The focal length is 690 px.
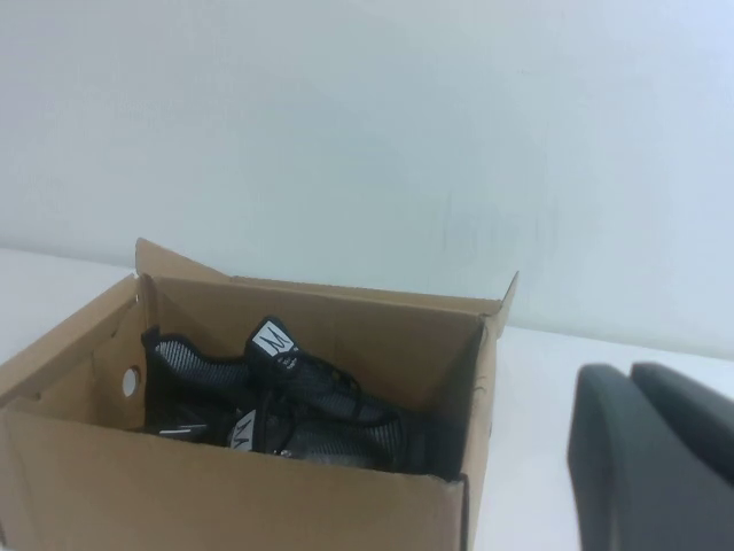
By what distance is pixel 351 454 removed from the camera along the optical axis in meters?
0.521

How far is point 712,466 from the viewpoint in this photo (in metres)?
0.085

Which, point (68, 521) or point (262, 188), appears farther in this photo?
point (262, 188)

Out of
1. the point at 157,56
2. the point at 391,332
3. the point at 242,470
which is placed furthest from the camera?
the point at 157,56

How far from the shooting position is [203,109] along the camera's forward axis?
0.845 metres

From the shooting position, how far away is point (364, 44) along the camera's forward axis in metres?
0.751

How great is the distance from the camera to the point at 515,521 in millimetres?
517

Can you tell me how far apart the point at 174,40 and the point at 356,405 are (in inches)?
20.64

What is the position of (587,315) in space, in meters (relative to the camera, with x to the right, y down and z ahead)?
(0.264, 0.036, 0.792)

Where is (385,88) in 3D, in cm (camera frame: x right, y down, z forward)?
(3.2, -21.4, 76.3)

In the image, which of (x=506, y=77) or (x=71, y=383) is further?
(x=506, y=77)

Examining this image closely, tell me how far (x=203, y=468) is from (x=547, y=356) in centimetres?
45.2

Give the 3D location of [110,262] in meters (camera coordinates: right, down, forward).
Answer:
(-0.356, -0.030, 1.001)

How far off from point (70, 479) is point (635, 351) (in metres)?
0.588

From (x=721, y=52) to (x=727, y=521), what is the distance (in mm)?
687

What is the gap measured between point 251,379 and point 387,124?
0.369 metres

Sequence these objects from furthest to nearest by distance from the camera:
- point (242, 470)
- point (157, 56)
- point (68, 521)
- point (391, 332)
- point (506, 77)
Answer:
point (157, 56)
point (506, 77)
point (391, 332)
point (68, 521)
point (242, 470)

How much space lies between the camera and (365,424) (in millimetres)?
523

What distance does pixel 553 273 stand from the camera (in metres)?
0.786

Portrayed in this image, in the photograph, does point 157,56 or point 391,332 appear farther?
point 157,56

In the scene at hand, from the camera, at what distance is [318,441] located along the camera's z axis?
523 millimetres

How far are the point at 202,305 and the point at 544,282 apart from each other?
395mm

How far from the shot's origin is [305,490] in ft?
1.318
